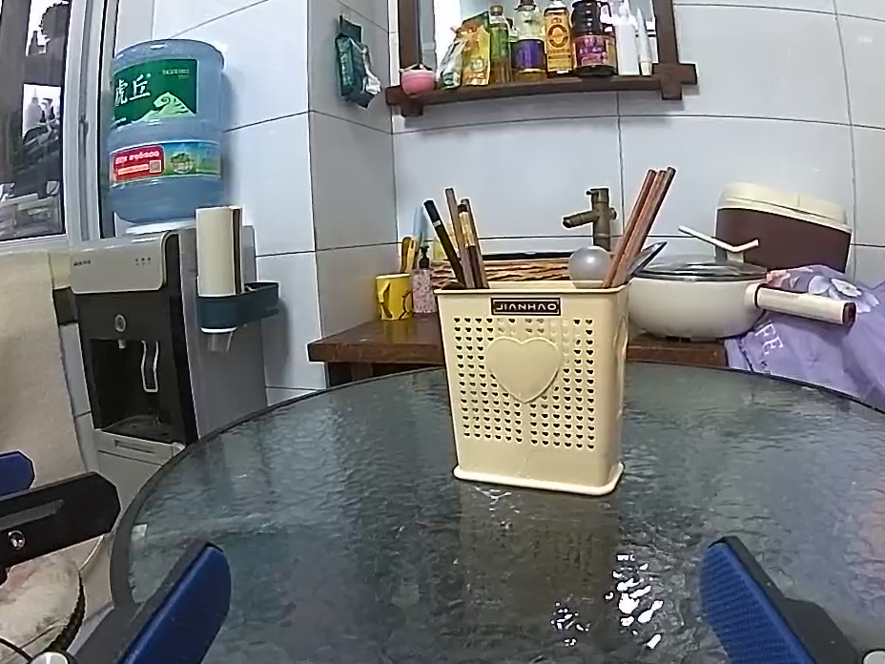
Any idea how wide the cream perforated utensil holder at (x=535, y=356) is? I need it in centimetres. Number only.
13.6
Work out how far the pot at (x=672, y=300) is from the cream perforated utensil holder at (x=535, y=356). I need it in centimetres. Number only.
60.9
